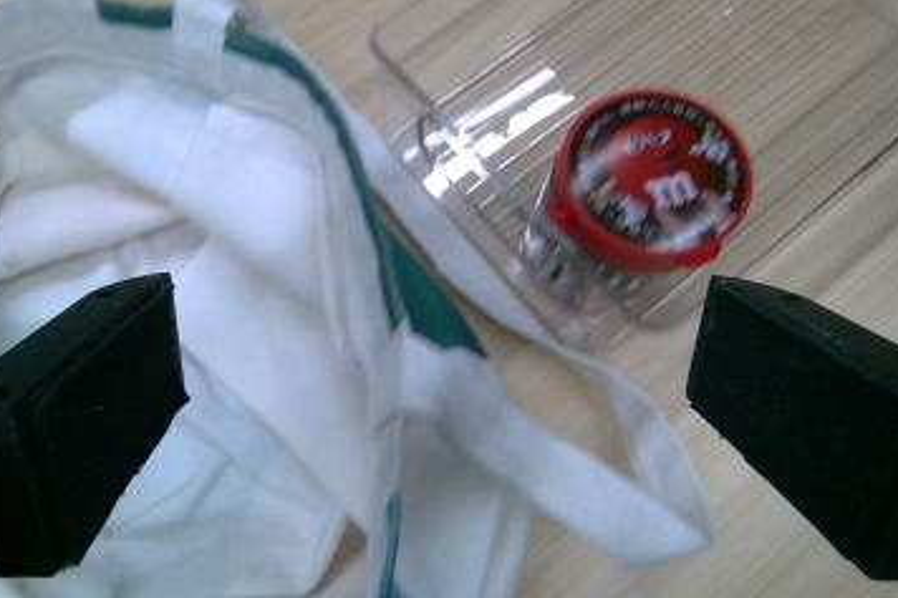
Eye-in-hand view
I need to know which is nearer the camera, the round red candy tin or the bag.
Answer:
The round red candy tin
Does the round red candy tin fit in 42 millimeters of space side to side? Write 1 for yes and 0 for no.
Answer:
0
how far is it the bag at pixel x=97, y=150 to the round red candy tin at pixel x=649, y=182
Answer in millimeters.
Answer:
Approx. 233 millimeters
